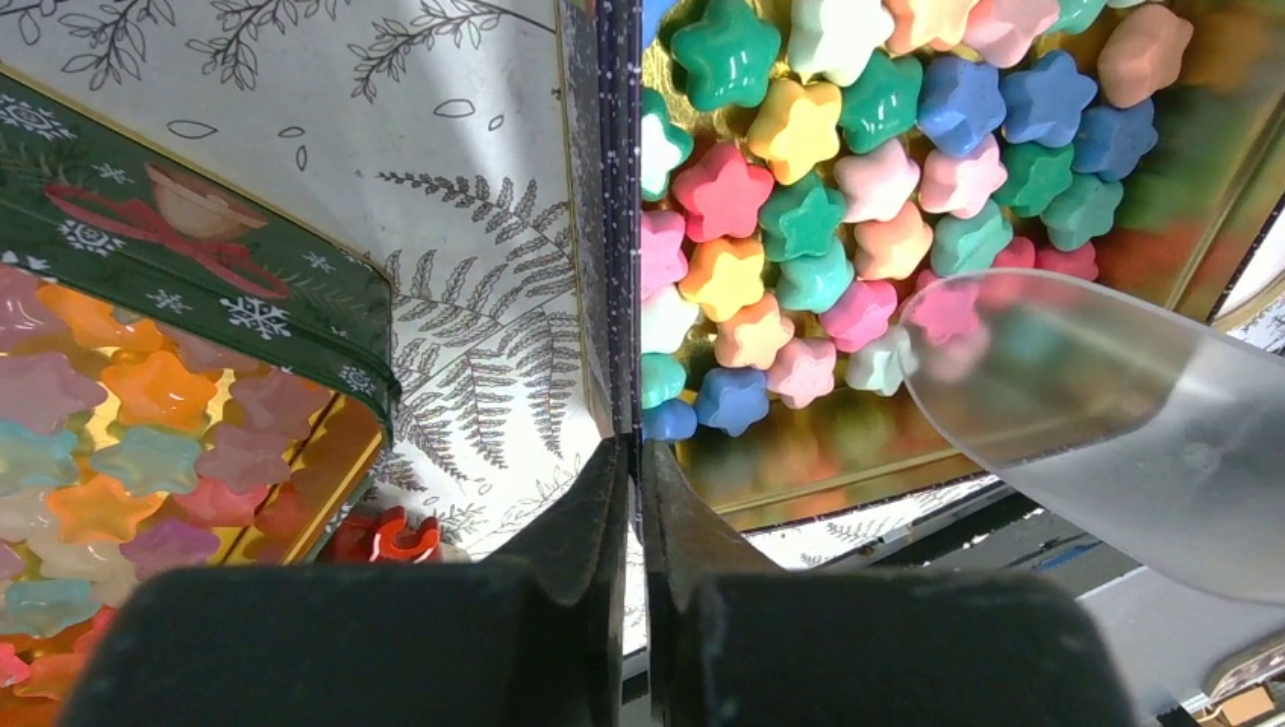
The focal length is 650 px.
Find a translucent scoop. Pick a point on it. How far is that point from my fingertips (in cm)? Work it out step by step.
Where the fingertips would meet: at (636, 452), depth ≈ 14.9 cm
Translucent scoop: at (1094, 397), depth ≈ 15.5 cm
Forward = object depth - fingertip depth = 15.5 - 14.9 = 0.6 cm
Right of the fingertips ≈ 11.0 cm
Down from the fingertips ≈ -1.2 cm
Distance = √(forward² + right² + down²) = √(0.6² + 11.0² + (-1.2)²) = 11.1 cm
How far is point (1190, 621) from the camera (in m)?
0.513
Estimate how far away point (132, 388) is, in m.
0.145
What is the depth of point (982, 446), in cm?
17.2
